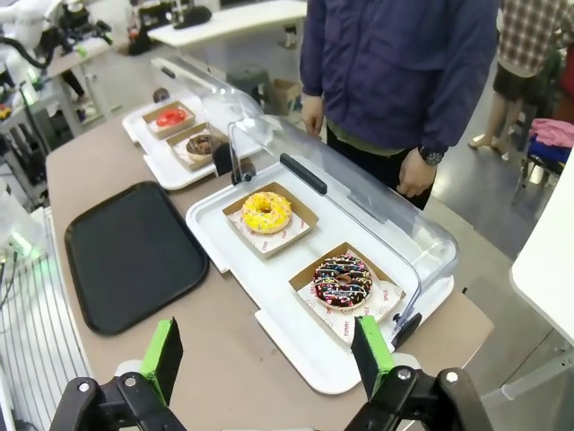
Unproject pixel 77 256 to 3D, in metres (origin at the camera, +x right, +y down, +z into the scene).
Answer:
(-0.454, 0.074, 0.598)

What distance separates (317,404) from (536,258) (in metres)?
0.52

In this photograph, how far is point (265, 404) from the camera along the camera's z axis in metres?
0.41

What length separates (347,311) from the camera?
0.49 m

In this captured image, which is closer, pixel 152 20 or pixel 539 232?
pixel 539 232

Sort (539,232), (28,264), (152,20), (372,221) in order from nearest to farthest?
1. (372,221)
2. (539,232)
3. (28,264)
4. (152,20)

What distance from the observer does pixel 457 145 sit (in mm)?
2169

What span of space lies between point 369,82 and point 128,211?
2.015 feet

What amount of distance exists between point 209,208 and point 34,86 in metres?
2.00

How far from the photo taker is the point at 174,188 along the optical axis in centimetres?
69.0

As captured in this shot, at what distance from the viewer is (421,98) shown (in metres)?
0.64

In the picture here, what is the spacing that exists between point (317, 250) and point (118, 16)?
2901 mm

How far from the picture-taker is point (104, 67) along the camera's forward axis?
2390 millimetres

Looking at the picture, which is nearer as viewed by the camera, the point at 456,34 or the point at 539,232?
the point at 456,34

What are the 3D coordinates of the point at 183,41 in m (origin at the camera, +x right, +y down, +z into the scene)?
(-0.557, -0.964, 1.492)

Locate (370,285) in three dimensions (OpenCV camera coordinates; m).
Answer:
(0.130, 0.098, 0.489)

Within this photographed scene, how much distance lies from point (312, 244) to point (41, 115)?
2522mm

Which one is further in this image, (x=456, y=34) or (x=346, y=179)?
(x=456, y=34)

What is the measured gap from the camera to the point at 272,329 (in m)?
0.46

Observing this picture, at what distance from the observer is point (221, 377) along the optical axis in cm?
43.7

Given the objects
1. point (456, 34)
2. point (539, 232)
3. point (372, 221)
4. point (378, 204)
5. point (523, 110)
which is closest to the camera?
point (372, 221)

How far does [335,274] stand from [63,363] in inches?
25.13

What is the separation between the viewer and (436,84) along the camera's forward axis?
2.032ft
